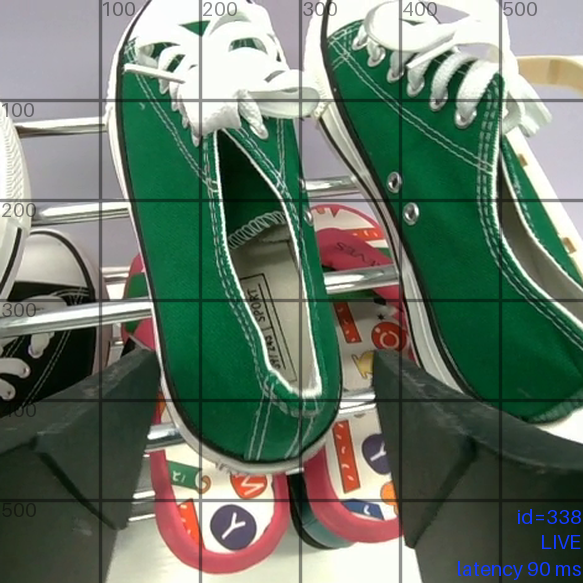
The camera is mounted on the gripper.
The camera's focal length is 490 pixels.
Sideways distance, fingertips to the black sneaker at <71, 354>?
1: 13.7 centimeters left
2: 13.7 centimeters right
1
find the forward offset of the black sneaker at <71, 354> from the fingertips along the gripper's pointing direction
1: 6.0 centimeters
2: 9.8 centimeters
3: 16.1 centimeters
2
